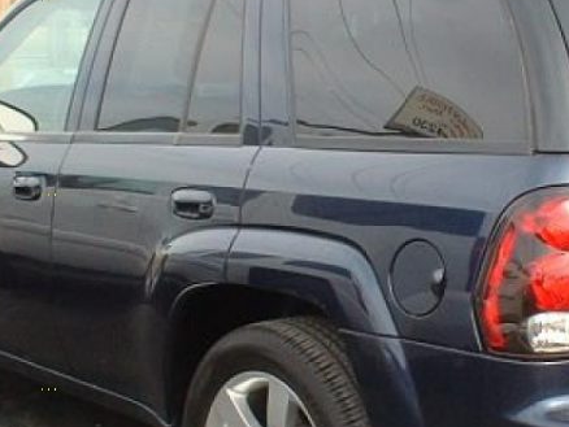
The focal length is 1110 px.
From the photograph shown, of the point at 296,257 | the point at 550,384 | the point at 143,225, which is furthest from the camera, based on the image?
the point at 143,225

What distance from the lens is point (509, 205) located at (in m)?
2.38

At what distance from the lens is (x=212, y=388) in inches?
122

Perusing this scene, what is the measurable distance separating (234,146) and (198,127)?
214 millimetres

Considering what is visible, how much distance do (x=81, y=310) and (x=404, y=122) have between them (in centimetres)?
146

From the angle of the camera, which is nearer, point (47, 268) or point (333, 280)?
point (333, 280)

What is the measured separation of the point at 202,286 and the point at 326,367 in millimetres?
524

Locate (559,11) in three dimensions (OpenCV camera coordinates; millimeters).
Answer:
(641, -474, 2538)

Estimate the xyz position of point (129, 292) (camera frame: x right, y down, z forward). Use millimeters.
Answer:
(-465, 240, 3426)

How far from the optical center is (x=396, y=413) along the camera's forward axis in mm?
2558

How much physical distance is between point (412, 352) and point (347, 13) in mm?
984

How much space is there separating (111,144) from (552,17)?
1.62m

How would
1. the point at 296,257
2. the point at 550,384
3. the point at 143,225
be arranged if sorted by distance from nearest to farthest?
1. the point at 550,384
2. the point at 296,257
3. the point at 143,225

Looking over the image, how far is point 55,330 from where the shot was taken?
12.6ft

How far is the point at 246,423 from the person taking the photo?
3011mm

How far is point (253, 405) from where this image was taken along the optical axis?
3.04 metres

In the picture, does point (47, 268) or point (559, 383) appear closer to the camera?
point (559, 383)

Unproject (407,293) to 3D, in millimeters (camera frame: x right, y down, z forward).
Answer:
(281, 185, 2531)

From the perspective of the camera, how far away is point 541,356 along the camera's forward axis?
235 centimetres

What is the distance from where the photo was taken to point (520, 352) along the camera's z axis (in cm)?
236

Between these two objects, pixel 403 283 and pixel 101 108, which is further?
pixel 101 108

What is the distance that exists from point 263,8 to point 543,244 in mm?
1248

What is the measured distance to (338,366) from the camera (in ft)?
8.98
